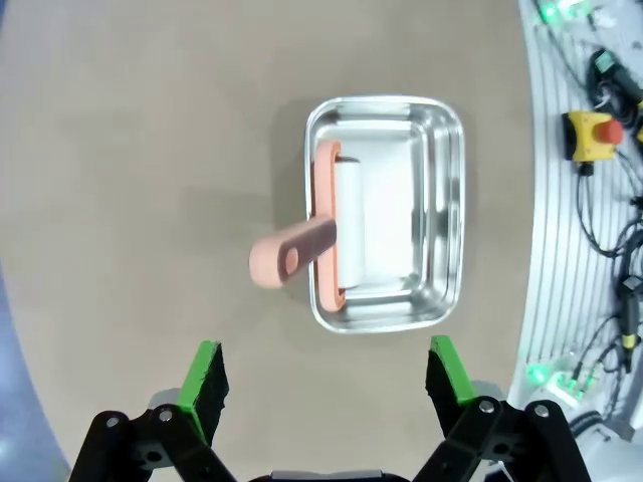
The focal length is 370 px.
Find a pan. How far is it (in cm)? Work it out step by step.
Pixel: (452, 201)
Edges: (382, 96), (389, 330)
Apparent size = √((389 − 382)² + (330 − 96)²) = 234 px
Actual size ≈ 18.7 cm
Depth = focal length × actual size / apparent size = 370 × 18.7 / 234 = 29.6 cm
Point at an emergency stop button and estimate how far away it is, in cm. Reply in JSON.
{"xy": [598, 131], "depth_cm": 42.2}
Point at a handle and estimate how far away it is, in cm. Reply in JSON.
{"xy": [291, 258], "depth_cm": 17.8}
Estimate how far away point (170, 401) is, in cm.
10.8
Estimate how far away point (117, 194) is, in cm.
30.3
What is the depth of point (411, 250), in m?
0.342
